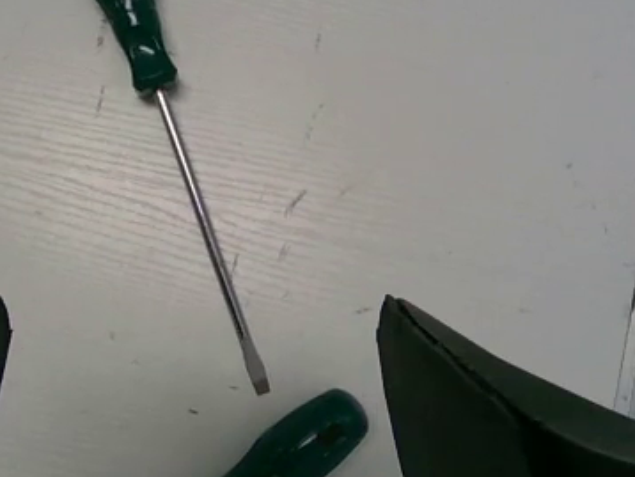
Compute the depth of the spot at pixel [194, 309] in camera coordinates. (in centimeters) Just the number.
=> 32.4
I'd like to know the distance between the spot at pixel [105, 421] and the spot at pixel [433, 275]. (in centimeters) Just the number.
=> 16.9
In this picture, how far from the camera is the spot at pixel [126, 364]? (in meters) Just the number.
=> 0.317
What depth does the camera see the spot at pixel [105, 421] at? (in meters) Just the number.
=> 0.314
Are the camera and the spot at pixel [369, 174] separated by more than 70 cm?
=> no
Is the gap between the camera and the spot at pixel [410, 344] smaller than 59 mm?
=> no
